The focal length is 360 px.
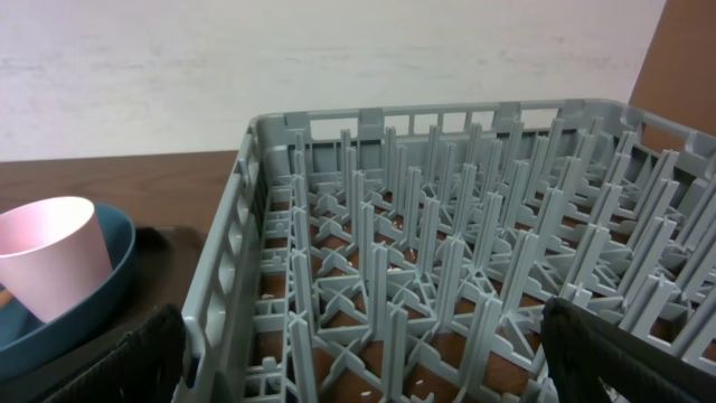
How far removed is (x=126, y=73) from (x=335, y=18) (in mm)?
309

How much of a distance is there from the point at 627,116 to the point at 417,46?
0.28 m

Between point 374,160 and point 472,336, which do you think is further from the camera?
point 374,160

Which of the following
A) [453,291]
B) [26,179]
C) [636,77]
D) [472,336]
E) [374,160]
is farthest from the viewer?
[636,77]

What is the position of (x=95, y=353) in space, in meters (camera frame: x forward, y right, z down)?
(0.066, -0.048, 0.028)

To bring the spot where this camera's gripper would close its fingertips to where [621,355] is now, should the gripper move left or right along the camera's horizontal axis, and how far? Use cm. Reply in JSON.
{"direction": "right", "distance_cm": 5.0}

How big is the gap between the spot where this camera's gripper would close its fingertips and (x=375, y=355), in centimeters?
18.8

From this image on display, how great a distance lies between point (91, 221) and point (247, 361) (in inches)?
6.31

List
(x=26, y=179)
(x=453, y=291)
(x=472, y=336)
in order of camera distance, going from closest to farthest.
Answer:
(x=472, y=336)
(x=453, y=291)
(x=26, y=179)

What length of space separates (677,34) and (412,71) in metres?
0.38

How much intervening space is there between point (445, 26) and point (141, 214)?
0.48 m

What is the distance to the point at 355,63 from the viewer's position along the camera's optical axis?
539mm

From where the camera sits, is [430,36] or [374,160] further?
[430,36]

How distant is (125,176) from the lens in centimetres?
52.3

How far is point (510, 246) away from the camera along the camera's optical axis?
0.35 m

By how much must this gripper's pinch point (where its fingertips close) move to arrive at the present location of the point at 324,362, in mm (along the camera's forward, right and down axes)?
(163, -21, 80)

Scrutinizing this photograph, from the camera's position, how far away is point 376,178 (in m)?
0.46

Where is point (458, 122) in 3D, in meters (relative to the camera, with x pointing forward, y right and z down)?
(0.543, 0.155, -0.116)

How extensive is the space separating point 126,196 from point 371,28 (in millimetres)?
405

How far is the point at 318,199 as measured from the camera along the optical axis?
43.1 cm

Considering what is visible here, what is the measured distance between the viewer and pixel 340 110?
1.465 ft

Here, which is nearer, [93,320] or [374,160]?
[93,320]

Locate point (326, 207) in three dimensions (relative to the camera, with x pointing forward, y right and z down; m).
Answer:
(0.424, -0.033, 0.009)

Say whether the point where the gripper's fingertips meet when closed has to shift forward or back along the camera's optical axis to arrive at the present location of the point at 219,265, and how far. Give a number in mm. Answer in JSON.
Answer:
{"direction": "forward", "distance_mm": 133}

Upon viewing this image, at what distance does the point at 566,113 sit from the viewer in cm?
45.4

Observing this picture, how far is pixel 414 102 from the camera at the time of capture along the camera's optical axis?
1.888 ft

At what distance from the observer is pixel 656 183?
366 millimetres
